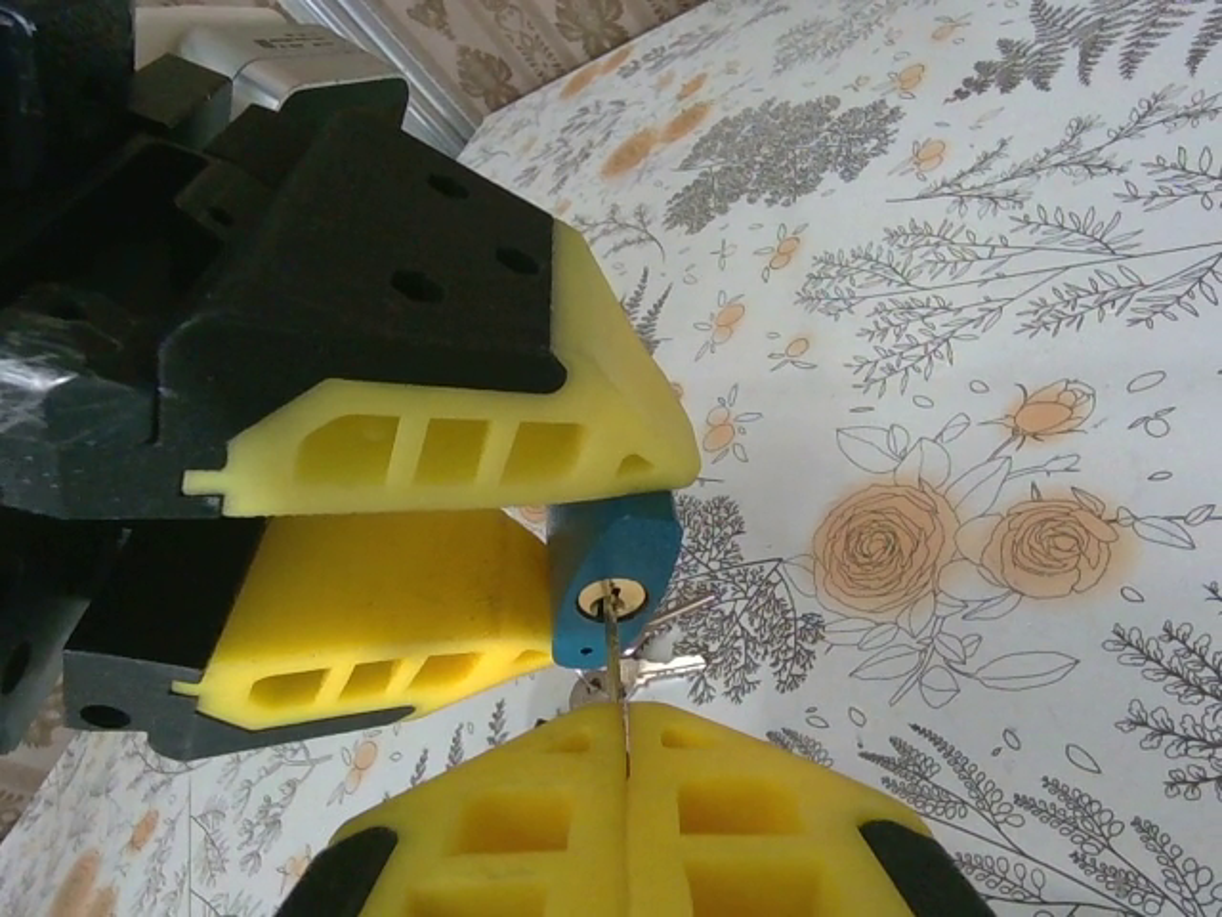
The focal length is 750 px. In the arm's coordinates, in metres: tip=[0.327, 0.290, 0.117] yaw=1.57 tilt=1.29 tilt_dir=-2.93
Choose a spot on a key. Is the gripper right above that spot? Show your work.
Key: at (613, 650)
Where the gripper would land: (924, 908)
Offset right in the image ≈ -0.009 m
Offset up in the image ≈ 0.021 m
Image right, in the arm's axes = (cos(yaw), sin(yaw)) = (cos(1.57), sin(1.57)) = (0.001, 1.000)
Image up, in the arm's axes = (-sin(yaw), cos(yaw)) = (-1.000, 0.001)
Move = offset right · image right + offset up · image up = -0.009 · (0.001, 1.000) + 0.021 · (-1.000, 0.001) = (-0.021, -0.009) m
Target = tip + move = (0.327, 0.290) + (-0.021, -0.009) = (0.306, 0.281) m
Length of the move = √((-0.021)² + (-0.009)²) = 0.023 m
Lined up (within 0.02 m)? 0.023 ≥ 0.02, so no
